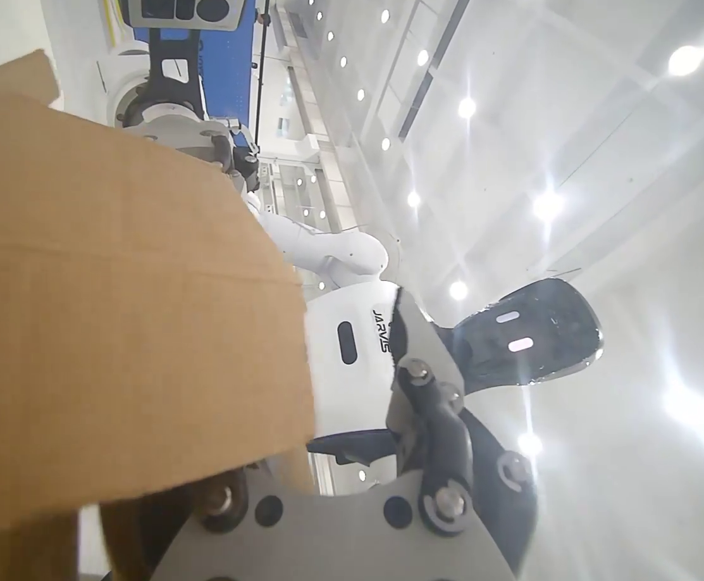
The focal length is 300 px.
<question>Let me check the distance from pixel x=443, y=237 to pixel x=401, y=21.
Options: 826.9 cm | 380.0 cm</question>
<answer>380.0 cm</answer>
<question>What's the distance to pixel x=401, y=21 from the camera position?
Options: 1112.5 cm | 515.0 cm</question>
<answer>515.0 cm</answer>
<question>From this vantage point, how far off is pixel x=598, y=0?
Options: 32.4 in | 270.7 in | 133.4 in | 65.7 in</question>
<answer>133.4 in</answer>
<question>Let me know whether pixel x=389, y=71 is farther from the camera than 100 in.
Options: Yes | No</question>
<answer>Yes</answer>
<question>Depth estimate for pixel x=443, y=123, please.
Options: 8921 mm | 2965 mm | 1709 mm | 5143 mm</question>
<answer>5143 mm</answer>
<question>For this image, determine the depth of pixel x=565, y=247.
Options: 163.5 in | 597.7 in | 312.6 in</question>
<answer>163.5 in</answer>
